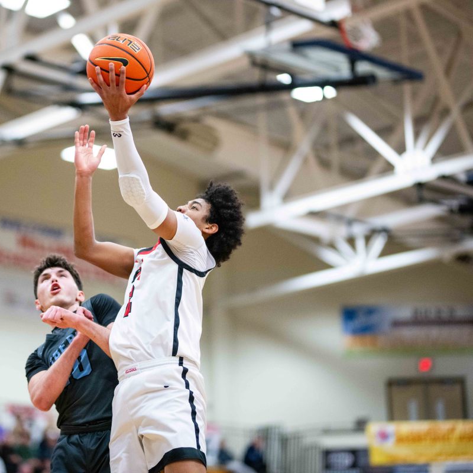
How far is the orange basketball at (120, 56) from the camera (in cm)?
455.1
